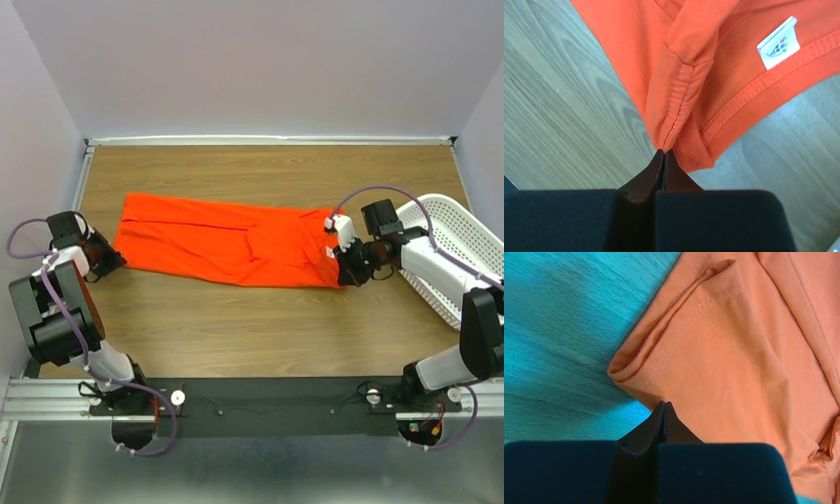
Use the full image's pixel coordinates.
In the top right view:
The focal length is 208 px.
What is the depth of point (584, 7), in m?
0.161
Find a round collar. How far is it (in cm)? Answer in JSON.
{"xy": [755, 89], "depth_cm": 15.6}
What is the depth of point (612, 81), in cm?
18.5
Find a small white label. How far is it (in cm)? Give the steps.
Pixel: (778, 42)
Endpoints: (772, 33), (791, 54)
Span in the image = sqrt((791 - 772)^2 + (54 - 33)^2) = 28 px
True span: about 2.1 cm
Depth = focal length * true span / span in the image = 208 * 2.1 / 28 = 15.6 cm
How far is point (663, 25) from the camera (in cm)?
15.6
